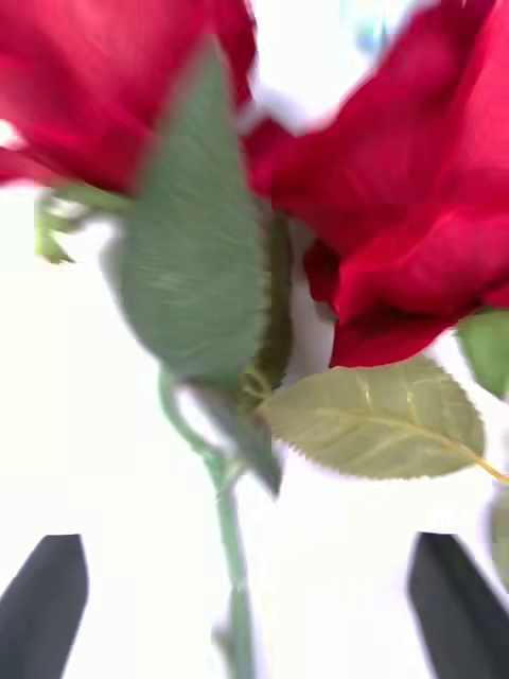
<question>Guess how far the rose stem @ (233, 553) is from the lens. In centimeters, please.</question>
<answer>Approximately 13.0 centimeters</answer>
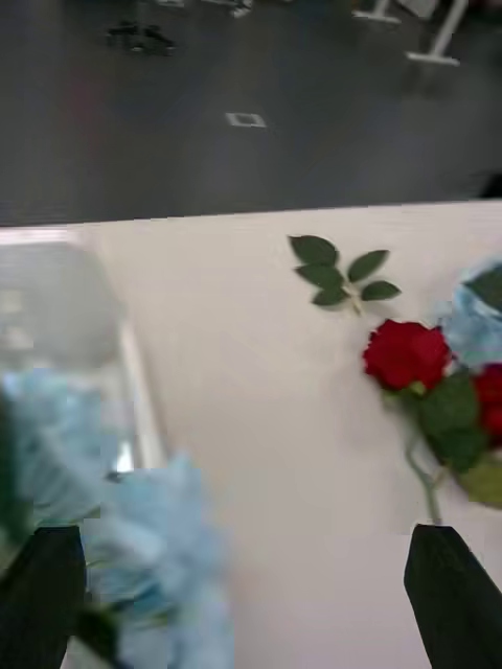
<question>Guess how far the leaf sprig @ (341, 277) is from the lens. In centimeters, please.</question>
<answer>Approximately 49.0 centimeters</answer>
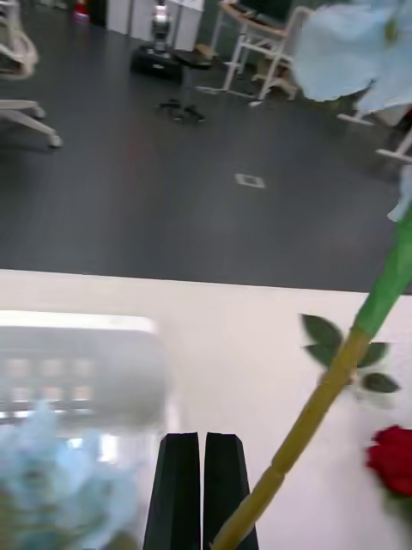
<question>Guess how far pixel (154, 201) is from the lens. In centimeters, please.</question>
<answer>Approximately 195.9 centimeters</answer>
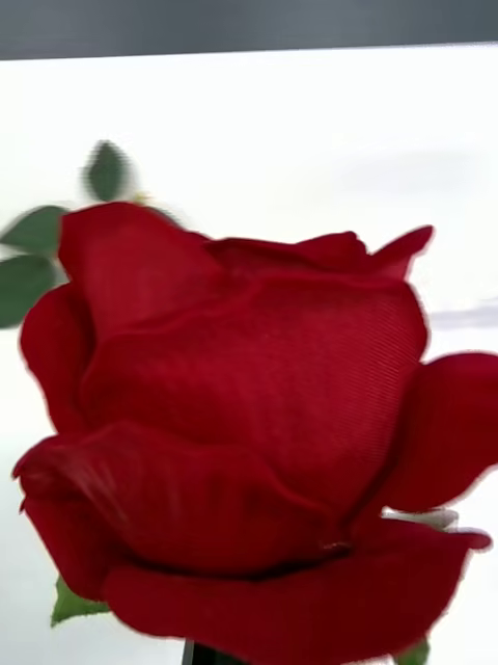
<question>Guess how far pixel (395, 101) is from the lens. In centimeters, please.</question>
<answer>Approximately 29.9 centimeters</answer>
